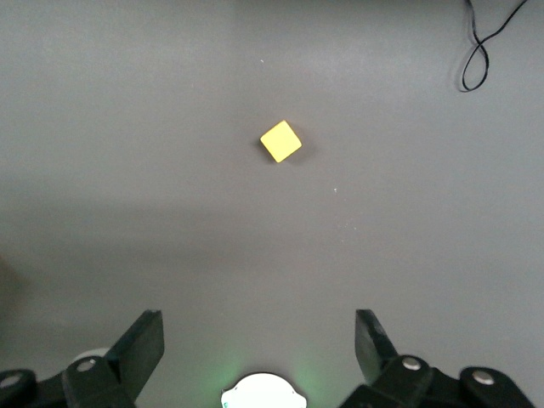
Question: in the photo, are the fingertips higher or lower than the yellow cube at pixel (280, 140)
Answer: In the photo, the fingertips appear lower than the yellow cube at pixel (280, 140).

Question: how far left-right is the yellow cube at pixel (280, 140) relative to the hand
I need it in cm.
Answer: Roughly 2.5 centimeters to the right for the yellow cube at pixel (280, 140).

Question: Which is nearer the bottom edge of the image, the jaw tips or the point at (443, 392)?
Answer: The point at (443, 392) is closer to the bottom edge than the jaw tips.

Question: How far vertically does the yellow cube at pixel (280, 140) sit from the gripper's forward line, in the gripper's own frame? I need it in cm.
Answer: Shift 12.1 centimeters up to line up.

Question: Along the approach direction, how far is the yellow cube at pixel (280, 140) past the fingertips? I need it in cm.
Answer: 39.0 centimeters in the pointing direction.

